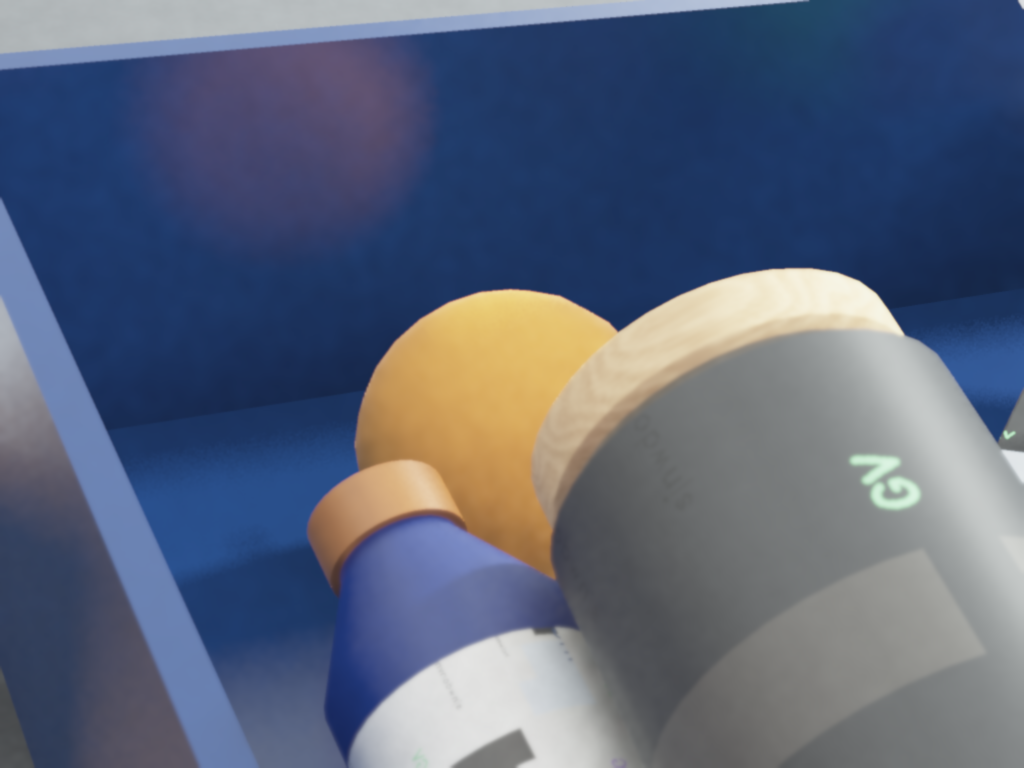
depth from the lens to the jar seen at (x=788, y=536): 0.330 m
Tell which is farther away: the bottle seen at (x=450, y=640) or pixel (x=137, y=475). pixel (x=137, y=475)
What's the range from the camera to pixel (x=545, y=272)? 0.636 m
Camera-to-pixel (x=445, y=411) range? 0.506 m
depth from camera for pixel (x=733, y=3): 0.611 m
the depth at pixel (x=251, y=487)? 0.588 m
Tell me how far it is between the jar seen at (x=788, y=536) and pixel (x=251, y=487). 0.283 m
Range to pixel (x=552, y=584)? 0.400 m
